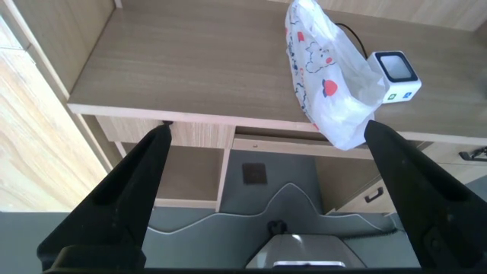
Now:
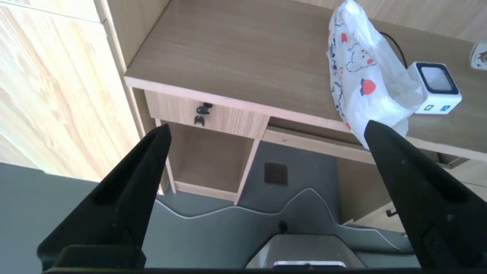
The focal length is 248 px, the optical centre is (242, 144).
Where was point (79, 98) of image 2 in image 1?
[20, 132]
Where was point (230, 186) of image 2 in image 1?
[209, 195]
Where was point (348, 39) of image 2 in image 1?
[304, 37]
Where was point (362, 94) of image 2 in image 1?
[325, 96]
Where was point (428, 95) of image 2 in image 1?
[390, 85]
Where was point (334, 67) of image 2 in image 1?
[295, 67]
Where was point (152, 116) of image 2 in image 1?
[110, 139]
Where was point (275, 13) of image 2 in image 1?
[230, 13]
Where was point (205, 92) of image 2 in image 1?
[162, 110]
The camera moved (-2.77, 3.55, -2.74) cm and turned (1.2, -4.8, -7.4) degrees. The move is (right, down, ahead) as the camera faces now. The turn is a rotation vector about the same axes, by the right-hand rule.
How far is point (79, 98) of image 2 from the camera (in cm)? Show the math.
Same point in image 1: (20, 132)
Lens distortion: small
Corrected for the turn = (20, 132) rotated by (-1.2, 4.8, 7.4) degrees = (58, 113)
Disparity in x = 58 − 79 = -21 px
Pixels from centre = 58 − 242 = -184 px
Depth = (focal length × move right − pixels from centre × move ahead) / disparity = (248 × (-2.77) − (-184) × (-2.74)) / (-21) = (-686.96 − 504.16) / (-21) = -1191.12 / (-21) = 56.7 cm
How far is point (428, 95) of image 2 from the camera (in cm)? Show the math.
Same point in image 1: (390, 85)
Lens distortion: small
Corrected for the turn = (390, 85) rotated by (-1.2, 4.8, 7.4) degrees = (426, 109)
Disparity in y = 109 − 95 = 14 px
Pixels from centre = 109 − 144 = -35 px
Depth = (focal length × move down − pixels from centre × move ahead) / disparity = (248 × 3.55 − (-35) × (-2.74)) / 14 = (880.4 − 95.9) / 14 = 784.5 / 14 = 56.0 cm
